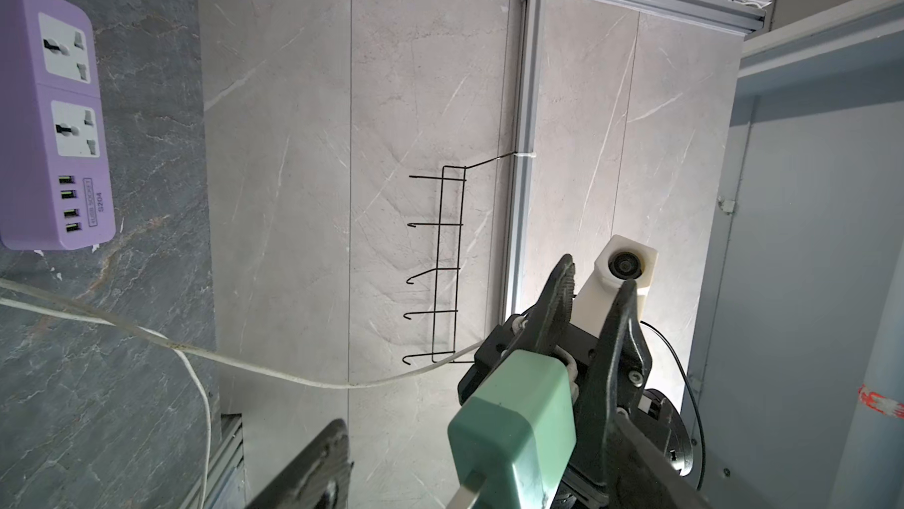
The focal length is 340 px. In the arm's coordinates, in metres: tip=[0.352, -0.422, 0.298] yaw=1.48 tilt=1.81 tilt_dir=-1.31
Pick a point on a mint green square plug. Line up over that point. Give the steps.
Mint green square plug: pixel (512, 430)
Where the gripper would land: (478, 439)
Offset right in the image ≈ -0.003 m
Offset up in the image ≈ 0.002 m
Image right, in the arm's axes = (cos(yaw), sin(yaw)) = (cos(1.48), sin(1.48)) = (0.091, 0.996)
Image up, in the arm's axes = (-sin(yaw), cos(yaw)) = (-0.996, 0.091)
Move = offset right × image right + offset up × image up = -0.003 × (0.091, 0.996) + 0.002 × (-0.996, 0.091) = (-0.002, -0.003) m
Goal = tip + move = (0.352, -0.422) + (-0.002, -0.003) = (0.350, -0.425) m
Length of the move = √((-0.002)² + (-0.003)²) = 0.004 m
Already lined up (within 0.02 m)? 0.004 < 0.02, so yes
